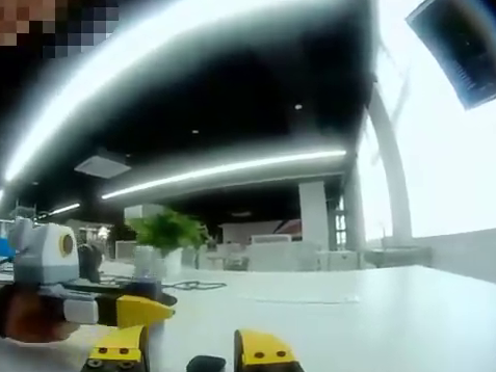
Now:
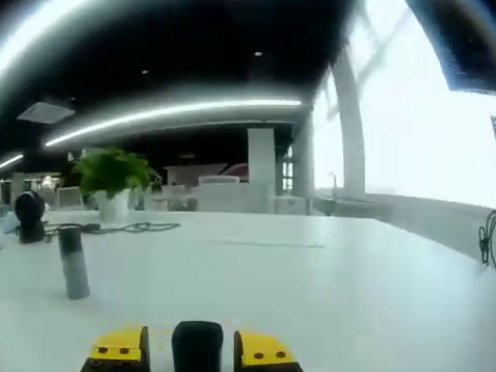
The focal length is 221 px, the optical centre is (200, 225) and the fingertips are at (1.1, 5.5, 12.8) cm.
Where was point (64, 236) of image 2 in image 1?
[119, 286]
